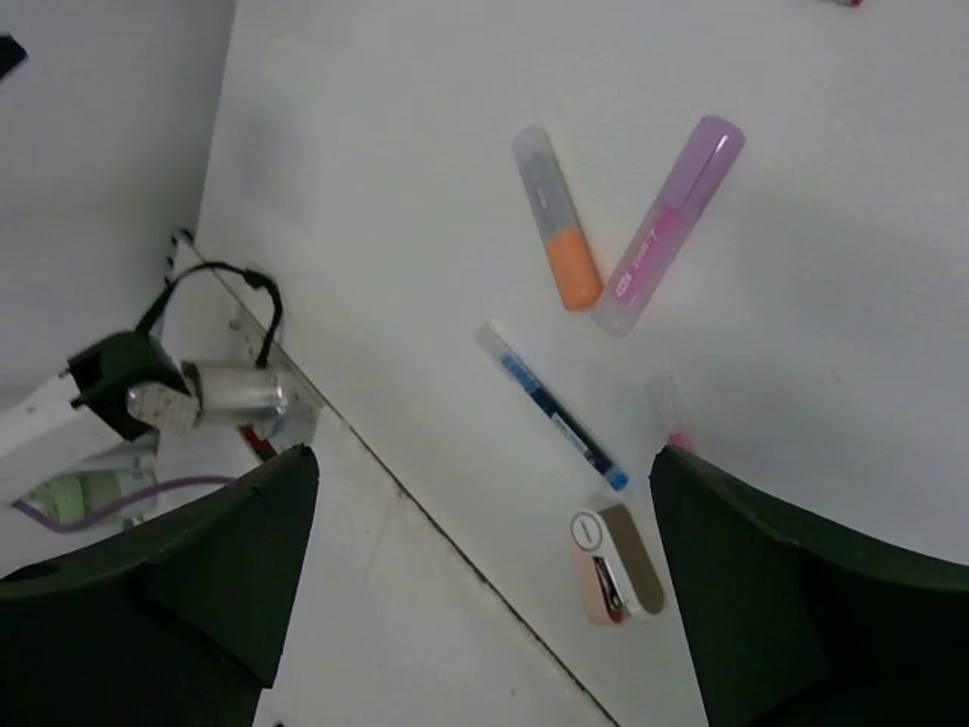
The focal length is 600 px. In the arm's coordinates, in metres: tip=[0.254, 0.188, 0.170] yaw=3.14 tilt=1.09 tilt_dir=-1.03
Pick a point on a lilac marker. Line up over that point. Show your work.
Lilac marker: pixel (715, 144)
Going straight down, the gripper lands at: (760, 415)
Offset right in the picture ~ -0.014 m
Offset up in the picture ~ 0.128 m
Picture right, in the arm's axes = (cos(yaw), sin(yaw)) = (cos(3.14), sin(3.14)) = (-1.000, 0.002)
Picture up, in the arm's axes = (-sin(yaw), cos(yaw)) = (-0.002, -1.000)
Move = offset right * picture right + offset up * picture up = -0.014 * (-1.000, 0.002) + 0.128 * (-0.002, -1.000) = (0.014, -0.128) m
New position = tip + move = (0.254, 0.188) + (0.014, -0.128) = (0.268, 0.060) m
Length of the move = sqrt(0.014**2 + (-0.128)**2) = 0.129 m
Lined up before the move (within 0.02 m)? 0.129 >= 0.02, so no
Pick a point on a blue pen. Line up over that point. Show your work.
Blue pen: pixel (509, 362)
Going straight down, the gripper lands at: (760, 415)
Offset right in the picture ~ -0.156 m
Offset up in the picture ~ 0.028 m
Picture right, in the arm's axes = (cos(yaw), sin(yaw)) = (cos(3.14), sin(3.14)) = (-1.000, 0.002)
Picture up, in the arm's axes = (-sin(yaw), cos(yaw)) = (-0.002, -1.000)
Move = offset right * picture right + offset up * picture up = -0.156 * (-1.000, 0.002) + 0.028 * (-0.002, -1.000) = (0.156, -0.028) m
New position = tip + move = (0.254, 0.188) + (0.156, -0.028) = (0.410, 0.160) m
Length of the move = sqrt(0.156**2 + (-0.028)**2) = 0.158 m
Lined up before the move (within 0.02 m)? 0.158 >= 0.02, so no
